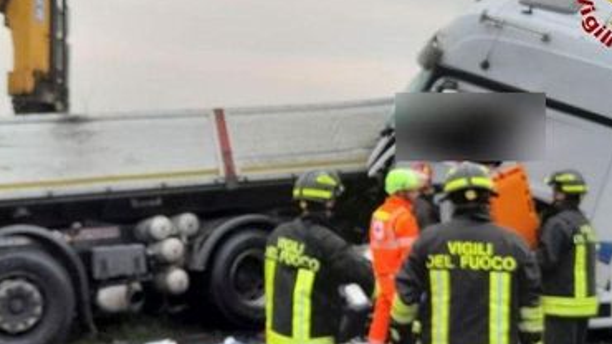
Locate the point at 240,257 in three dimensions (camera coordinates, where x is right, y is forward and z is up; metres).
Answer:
(-0.59, 7.86, -0.77)

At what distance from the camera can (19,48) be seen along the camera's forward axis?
311 inches

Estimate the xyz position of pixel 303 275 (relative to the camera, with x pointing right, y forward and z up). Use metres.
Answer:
(-0.01, 4.14, -0.49)

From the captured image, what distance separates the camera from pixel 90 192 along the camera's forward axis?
7401 mm

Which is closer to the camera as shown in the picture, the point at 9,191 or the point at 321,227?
the point at 321,227

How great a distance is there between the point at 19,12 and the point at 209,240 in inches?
107

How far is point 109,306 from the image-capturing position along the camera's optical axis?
7.35 metres

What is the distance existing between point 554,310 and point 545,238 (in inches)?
17.8

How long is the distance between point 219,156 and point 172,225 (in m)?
0.76

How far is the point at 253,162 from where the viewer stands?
8.06 m

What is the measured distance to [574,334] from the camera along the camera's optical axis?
18.5 ft

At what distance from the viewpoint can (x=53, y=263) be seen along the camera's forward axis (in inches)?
270

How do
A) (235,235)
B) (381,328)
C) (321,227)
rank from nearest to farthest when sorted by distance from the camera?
(321,227) < (381,328) < (235,235)

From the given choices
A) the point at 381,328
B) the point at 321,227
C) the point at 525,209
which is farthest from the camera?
the point at 525,209

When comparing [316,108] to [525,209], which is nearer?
[525,209]

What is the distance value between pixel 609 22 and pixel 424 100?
5.27 ft

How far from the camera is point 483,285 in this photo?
12.3 ft

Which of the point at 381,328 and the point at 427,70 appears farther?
the point at 427,70

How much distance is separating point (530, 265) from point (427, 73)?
13.7ft

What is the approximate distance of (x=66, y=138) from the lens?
23.8 ft

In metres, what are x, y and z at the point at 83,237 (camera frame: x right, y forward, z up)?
(-1.91, 7.43, -0.56)

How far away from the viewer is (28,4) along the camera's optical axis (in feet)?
25.6

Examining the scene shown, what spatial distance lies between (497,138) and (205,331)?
3.22m
